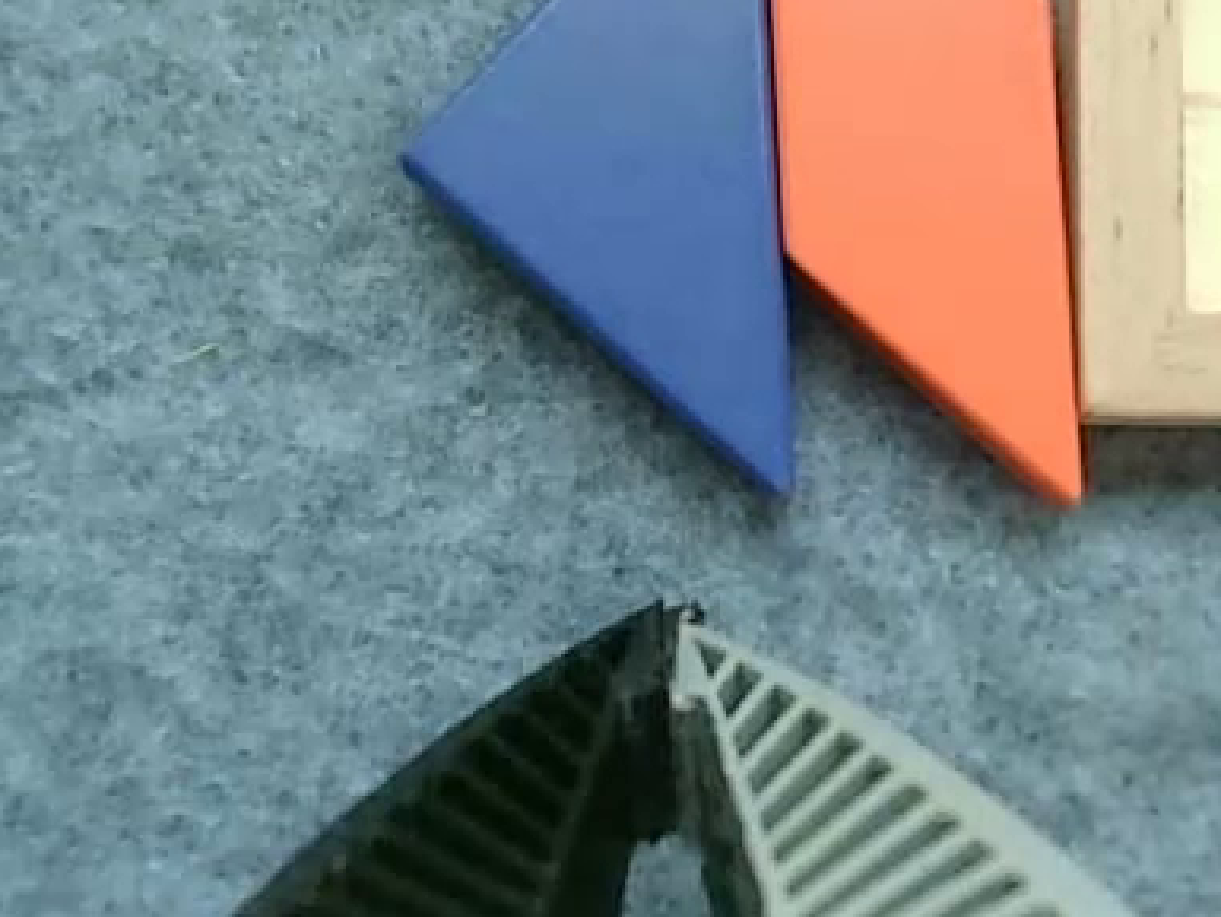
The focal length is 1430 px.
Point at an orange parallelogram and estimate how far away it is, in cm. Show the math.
Location: (924, 217)
Opposite edges: (777, 134), (1055, 114)
Apparent size = sqrt((1055 - 777)**2 + (134 - 114)**2) = 279 px
Real size ~ 2.5 cm
Depth = focal length * real size / apparent size = 1430 * 2.5 / 279 = 12.8 cm
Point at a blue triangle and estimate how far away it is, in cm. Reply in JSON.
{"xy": [607, 153], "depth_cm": 12.7}
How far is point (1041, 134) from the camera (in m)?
0.13
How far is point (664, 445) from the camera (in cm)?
13.4
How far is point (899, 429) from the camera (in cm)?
13.4
